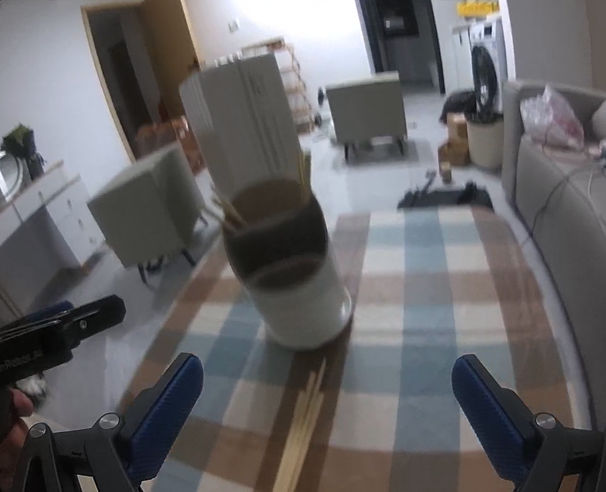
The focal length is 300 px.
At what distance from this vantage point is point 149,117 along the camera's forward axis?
3147mm

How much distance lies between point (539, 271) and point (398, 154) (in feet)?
3.89

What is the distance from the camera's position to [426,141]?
1.80 m

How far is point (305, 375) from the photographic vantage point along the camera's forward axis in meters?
0.32

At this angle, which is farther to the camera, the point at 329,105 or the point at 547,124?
the point at 329,105

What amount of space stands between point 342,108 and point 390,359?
1.59 meters

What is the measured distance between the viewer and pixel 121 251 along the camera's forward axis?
115.1 cm

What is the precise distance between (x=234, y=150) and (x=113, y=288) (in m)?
0.99

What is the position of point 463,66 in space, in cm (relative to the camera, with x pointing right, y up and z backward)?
(156.0, 187.1, -232.6)

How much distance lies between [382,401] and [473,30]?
2.19 meters

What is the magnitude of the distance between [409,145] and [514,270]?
1.65m

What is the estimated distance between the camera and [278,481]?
222mm

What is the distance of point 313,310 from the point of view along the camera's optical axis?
31.2cm

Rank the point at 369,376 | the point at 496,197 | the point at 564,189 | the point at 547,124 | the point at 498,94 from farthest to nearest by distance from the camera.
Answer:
the point at 498,94 → the point at 496,197 → the point at 547,124 → the point at 564,189 → the point at 369,376

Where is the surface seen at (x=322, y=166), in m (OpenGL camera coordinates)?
(0.119, 0.497, -1.826)

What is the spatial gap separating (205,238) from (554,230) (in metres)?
1.43

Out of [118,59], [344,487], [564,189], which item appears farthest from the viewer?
[118,59]

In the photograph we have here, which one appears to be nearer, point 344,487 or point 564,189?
point 344,487

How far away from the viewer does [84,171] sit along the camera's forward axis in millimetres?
1855

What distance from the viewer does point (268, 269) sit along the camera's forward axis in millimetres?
310

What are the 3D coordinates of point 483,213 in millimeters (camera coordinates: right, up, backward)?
(322, 64, -470)

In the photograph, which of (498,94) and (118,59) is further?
(118,59)

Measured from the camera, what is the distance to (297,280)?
0.30 meters
